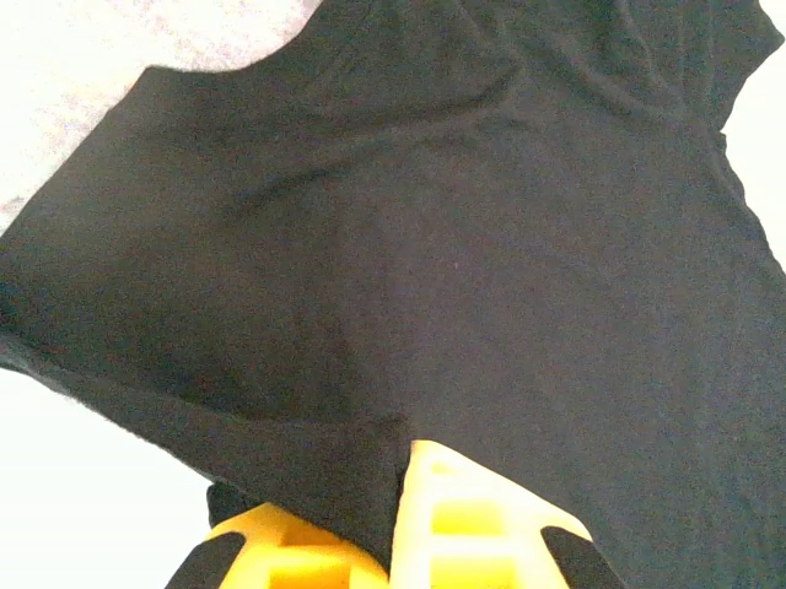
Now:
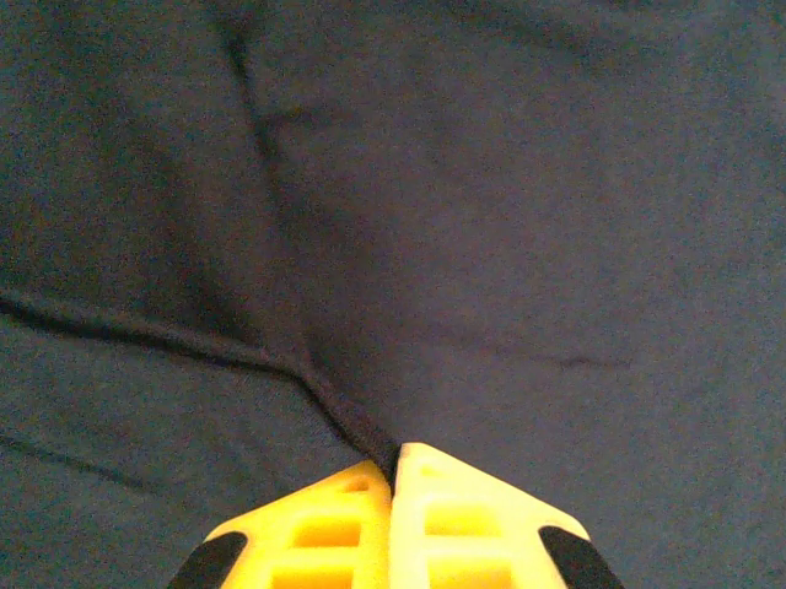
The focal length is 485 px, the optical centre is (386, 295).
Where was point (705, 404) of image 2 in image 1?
[686, 328]
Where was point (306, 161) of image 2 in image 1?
[515, 145]
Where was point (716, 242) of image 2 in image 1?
[688, 230]
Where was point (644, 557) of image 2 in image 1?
[654, 427]
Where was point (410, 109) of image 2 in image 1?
[558, 131]
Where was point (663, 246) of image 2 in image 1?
[663, 226]
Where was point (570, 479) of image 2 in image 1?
[617, 356]
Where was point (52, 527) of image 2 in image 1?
[381, 308]
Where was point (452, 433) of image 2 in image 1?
[562, 308]
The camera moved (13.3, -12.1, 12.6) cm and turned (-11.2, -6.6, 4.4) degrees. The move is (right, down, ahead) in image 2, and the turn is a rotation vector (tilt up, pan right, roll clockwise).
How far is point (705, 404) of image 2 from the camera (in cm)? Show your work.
Same point in image 1: (686, 328)
Lens distortion: small
Corrected for the turn = (686, 328) rotated by (11.2, 6.6, -4.4) degrees = (772, 204)
Disparity in y = 204 - 404 = -200 px
Pixels from centre = 204 - 295 = -91 px
Depth = (focal length * move down - pixels from centre * move ahead) / disparity = (485 * (-12.1) - (-91) * 12.6) / (-200) = (-5868.5 - (-1146.6)) / (-200) = -4721.9 / (-200) = 23.6 cm
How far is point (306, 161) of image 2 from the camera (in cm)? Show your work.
Same point in image 1: (515, 145)
Lens distortion: small
Corrected for the turn = (515, 145) rotated by (11.2, 6.6, -4.4) degrees = (574, 11)
Disparity in x = 574 - 306 = 268 px
Pixels from centre = 574 - 386 = 188 px
Depth = (focal length * move right - pixels from centre * move ahead) / disparity = (485 * 13.3 - 188 * 12.6) / 268 = (6450.5 - 2368.8) / 268 = 4081.7 / 268 = 15.2 cm
